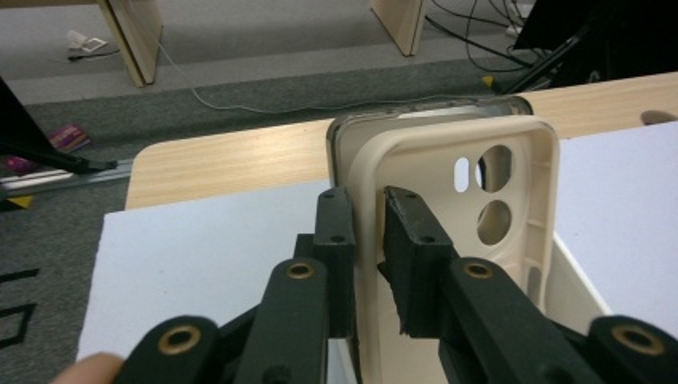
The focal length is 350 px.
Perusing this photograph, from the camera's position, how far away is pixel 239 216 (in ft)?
0.86

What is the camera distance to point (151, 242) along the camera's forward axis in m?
0.24

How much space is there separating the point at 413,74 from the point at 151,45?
4.005 feet

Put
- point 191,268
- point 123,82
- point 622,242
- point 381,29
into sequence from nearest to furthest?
point 191,268 < point 622,242 < point 123,82 < point 381,29

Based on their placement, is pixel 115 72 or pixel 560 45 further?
pixel 115 72

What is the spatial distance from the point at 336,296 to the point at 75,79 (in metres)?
1.91

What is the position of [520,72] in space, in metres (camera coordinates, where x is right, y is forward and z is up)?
(0.849, 1.609, 0.558)

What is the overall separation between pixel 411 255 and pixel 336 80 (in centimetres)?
156.0

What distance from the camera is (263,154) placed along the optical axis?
0.33 meters

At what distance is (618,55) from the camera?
1182mm

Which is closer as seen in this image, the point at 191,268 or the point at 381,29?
the point at 191,268

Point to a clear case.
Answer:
(416,111)

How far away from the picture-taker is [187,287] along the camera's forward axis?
22.5 centimetres

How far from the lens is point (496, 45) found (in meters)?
1.77

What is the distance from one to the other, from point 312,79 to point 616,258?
4.782 ft

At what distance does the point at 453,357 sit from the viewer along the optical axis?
6.8cm

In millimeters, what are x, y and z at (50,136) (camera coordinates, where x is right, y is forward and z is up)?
(-1012, 1208, 195)

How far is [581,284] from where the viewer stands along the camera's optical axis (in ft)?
0.40
